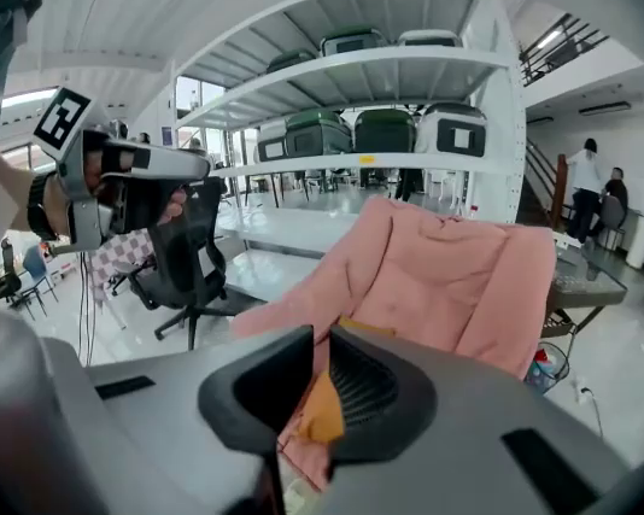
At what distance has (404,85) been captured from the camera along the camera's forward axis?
0.66m

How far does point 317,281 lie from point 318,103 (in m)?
1.14

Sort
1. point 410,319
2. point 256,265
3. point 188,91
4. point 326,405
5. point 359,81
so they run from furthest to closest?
point 188,91 > point 256,265 > point 359,81 > point 410,319 > point 326,405

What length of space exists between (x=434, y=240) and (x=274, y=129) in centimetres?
106.2

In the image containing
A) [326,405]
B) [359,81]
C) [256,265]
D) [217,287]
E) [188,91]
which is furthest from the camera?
[188,91]

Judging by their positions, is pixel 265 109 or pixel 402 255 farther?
pixel 265 109

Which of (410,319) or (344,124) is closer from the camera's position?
(410,319)

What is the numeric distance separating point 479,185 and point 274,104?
1.39 m

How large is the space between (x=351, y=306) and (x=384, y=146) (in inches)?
28.41

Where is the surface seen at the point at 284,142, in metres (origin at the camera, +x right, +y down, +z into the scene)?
(-0.229, -0.680, 0.945)

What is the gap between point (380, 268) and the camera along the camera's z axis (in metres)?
0.65

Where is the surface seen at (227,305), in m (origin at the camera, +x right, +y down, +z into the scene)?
(-0.735, 0.388, 1.319)

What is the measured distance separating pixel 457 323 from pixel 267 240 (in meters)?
0.94

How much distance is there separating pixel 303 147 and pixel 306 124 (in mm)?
114

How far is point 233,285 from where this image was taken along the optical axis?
1.33 meters

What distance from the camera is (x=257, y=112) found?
3.405ft

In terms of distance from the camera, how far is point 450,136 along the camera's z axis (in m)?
0.56

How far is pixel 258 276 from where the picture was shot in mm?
1445

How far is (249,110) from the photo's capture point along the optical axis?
958 millimetres

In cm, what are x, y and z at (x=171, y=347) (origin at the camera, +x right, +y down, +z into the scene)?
(-94.2, 59.7, 90.9)

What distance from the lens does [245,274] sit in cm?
147.8

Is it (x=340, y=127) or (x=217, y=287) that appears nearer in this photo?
(x=340, y=127)

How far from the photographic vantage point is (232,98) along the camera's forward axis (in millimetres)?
685
